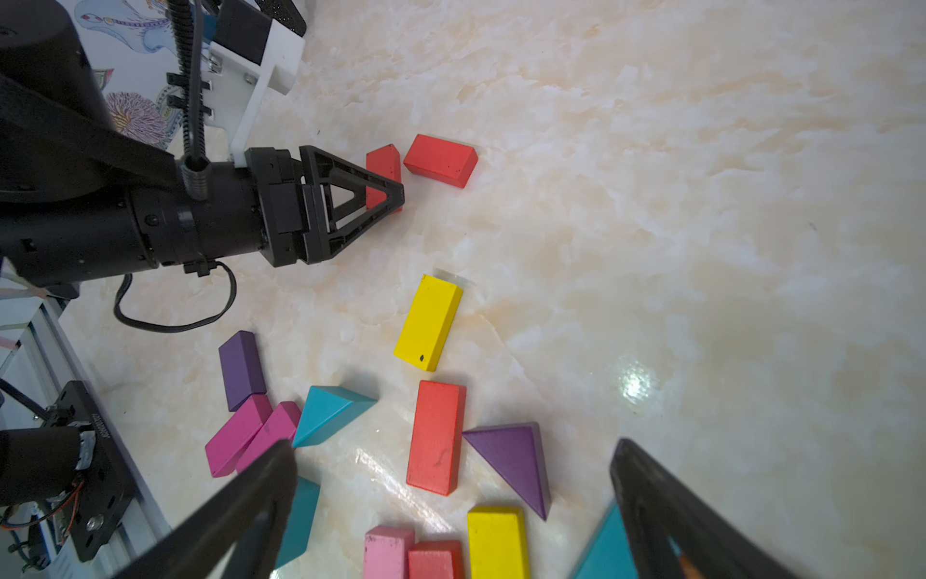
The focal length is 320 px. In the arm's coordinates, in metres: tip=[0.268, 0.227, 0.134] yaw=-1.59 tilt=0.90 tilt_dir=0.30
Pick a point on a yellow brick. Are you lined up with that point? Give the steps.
Yellow brick: at (428, 321)
Where the gripper would land if it went straight down: (514, 441)
Offset right in the picture ≈ -0.060 m
Offset up in the picture ≈ 0.070 m
Picture right, in the arm's axes = (cos(yaw), sin(yaw)) = (cos(-1.59), sin(-1.59)) = (-0.019, -1.000)
Picture up, in the arm's axes = (-sin(yaw), cos(yaw)) = (1.000, -0.019)
Move = offset right × picture right + offset up × picture up = -0.060 × (-0.019, -1.000) + 0.070 × (1.000, -0.019) = (0.071, 0.059) m
Target = tip + move = (0.268, 0.227) + (0.071, 0.059) = (0.339, 0.286) m
Distance to move = √(0.071² + 0.059²) = 0.092 m
Lined up (within 0.02 m)? 0.092 ≥ 0.02, so no
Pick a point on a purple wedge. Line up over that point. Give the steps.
Purple wedge: at (510, 457)
Where the gripper would land if it went straight down: (514, 441)
Offset right in the picture ≈ -0.003 m
Offset up in the picture ≈ -0.008 m
Picture right, in the arm's axes = (cos(yaw), sin(yaw)) = (cos(-1.59), sin(-1.59)) = (-0.019, -1.000)
Picture up, in the arm's axes = (-sin(yaw), cos(yaw)) = (1.000, -0.019)
Move = offset right × picture right + offset up × picture up = -0.003 × (-0.019, -1.000) + (-0.008) × (1.000, -0.019) = (-0.008, 0.003) m
Target = tip + move = (0.268, 0.227) + (-0.008, 0.003) = (0.260, 0.230) m
Distance to move = √((-0.008)² + 0.003²) = 0.009 m
Lined up before moving (within 0.02 m)? 0.009 < 0.02, so yes
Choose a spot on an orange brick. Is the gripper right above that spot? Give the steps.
Orange brick: at (435, 436)
Where the gripper would land if it went straight down: (514, 441)
Offset right in the picture ≈ -0.054 m
Offset up in the picture ≈ 0.000 m
Picture right, in the arm's axes = (cos(yaw), sin(yaw)) = (cos(-1.59), sin(-1.59)) = (-0.019, -1.000)
Picture up, in the arm's axes = (-sin(yaw), cos(yaw)) = (1.000, -0.019)
Move = offset right × picture right + offset up × picture up = -0.054 × (-0.019, -1.000) + 0.000 × (1.000, -0.019) = (0.001, 0.054) m
Target = tip + move = (0.268, 0.227) + (0.001, 0.054) = (0.269, 0.281) m
Distance to move = √(0.001² + 0.054²) = 0.054 m
Lined up (within 0.02 m)? 0.054 ≥ 0.02, so no
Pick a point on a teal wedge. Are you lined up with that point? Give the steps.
Teal wedge: at (325, 410)
Where the gripper would land if it went straight down: (514, 441)
Offset right in the picture ≈ -0.133 m
Offset up in the picture ≈ 0.013 m
Picture right, in the arm's axes = (cos(yaw), sin(yaw)) = (cos(-1.59), sin(-1.59)) = (-0.019, -1.000)
Picture up, in the arm's axes = (-sin(yaw), cos(yaw)) = (1.000, -0.019)
Move = offset right × picture right + offset up × picture up = -0.133 × (-0.019, -1.000) + 0.013 × (1.000, -0.019) = (0.016, 0.133) m
Target = tip + move = (0.268, 0.227) + (0.016, 0.133) = (0.284, 0.360) m
Distance to move = √(0.016² + 0.133²) = 0.134 m
Lined up (within 0.02 m)? 0.134 ≥ 0.02, so no
